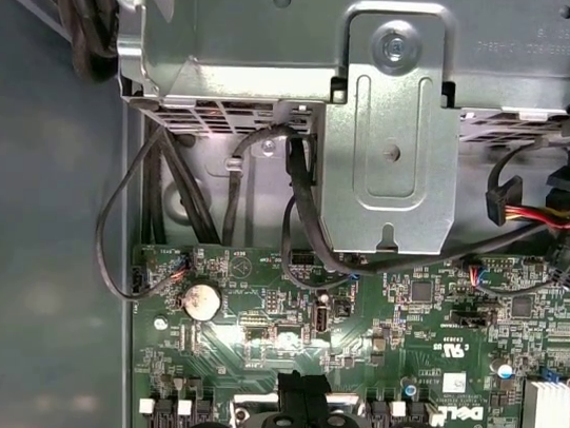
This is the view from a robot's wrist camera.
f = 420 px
Query: How far is the green motherboard @ (256, 275) from me, looking through this camera (cm)? Just the number.
Result: 22.9
Query: Point (259, 146) or point (191, 28), farther from camera?
Result: point (259, 146)
Query: Work out whether point (168, 415) or point (53, 412) is the more distant one.
Result: point (168, 415)
Query: So how much further back is point (104, 363) than point (333, 241), then (cm)? Just the number.
Result: 5.1
Query: Camera-to-point (37, 273) range (cm)? Just the number.
Result: 13.8
Query: How distant is point (191, 28) from the green motherboard @ (256, 275) (cm)? Just the number.
Result: 13.4
